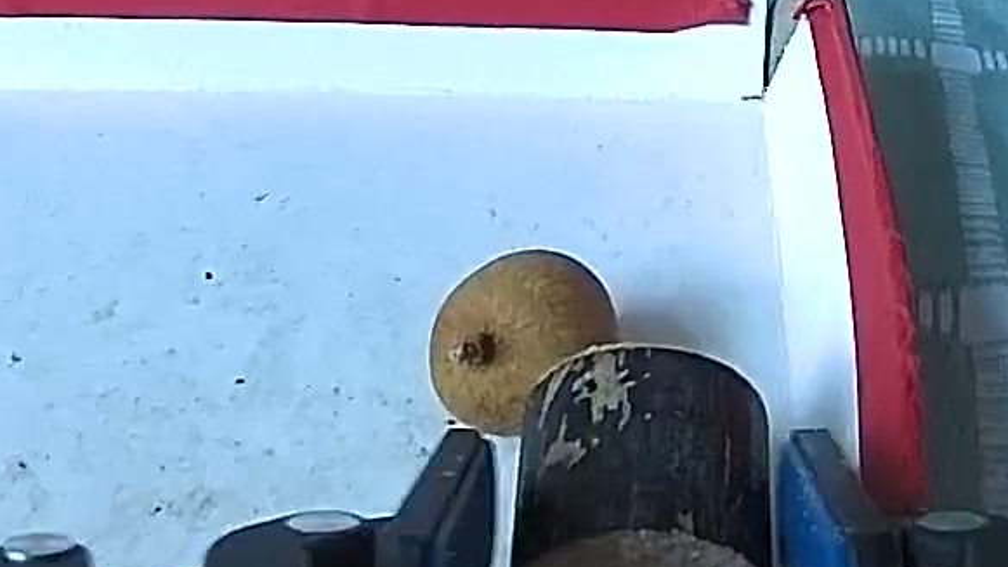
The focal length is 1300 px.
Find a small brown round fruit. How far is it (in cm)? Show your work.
Location: (521, 314)
Endpoints: (441, 402), (582, 266)
Apparent size = √((582 - 441)² + (402 - 266)²) = 196 px
Real size ≈ 3.0 cm
Distance from the camera = focal length × real size / apparent size = 1300 × 3.0 / 196 = 19.9 cm
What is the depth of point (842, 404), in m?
0.189
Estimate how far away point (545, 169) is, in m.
0.268
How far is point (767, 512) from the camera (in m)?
0.139
